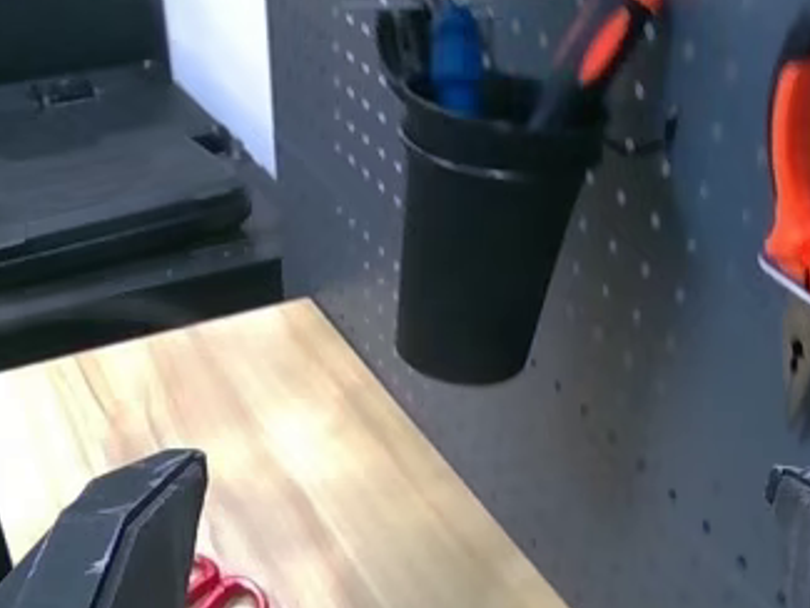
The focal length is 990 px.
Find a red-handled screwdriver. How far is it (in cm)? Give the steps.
Pixel: (614, 16)
Opposite edges: (566, 33), (617, 69)
Apparent size = sqrt((617 - 566)^2 + (69 - 33)^2) = 62 px
True size ≈ 2.5 cm
Distance from the camera = focal length * true size / apparent size = 990 * 2.5 / 62 = 39.9 cm
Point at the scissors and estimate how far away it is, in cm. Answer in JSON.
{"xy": [210, 594], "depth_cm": 58.5}
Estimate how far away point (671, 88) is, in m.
0.39
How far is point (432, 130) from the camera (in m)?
0.36
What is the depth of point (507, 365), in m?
0.43
